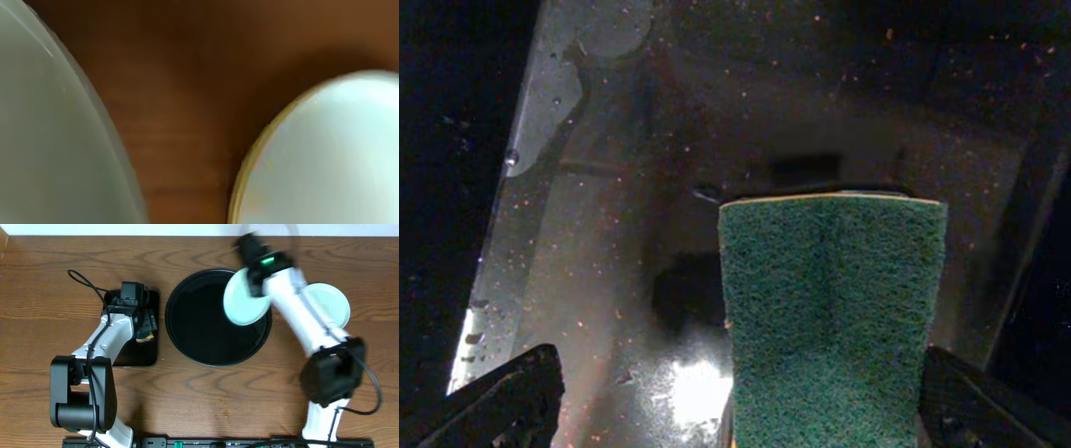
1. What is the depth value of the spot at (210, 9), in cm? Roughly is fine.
approximately 28 centimeters
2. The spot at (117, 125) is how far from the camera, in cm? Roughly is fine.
approximately 25 centimeters
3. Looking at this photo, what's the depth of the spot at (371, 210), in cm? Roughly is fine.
approximately 33 centimeters
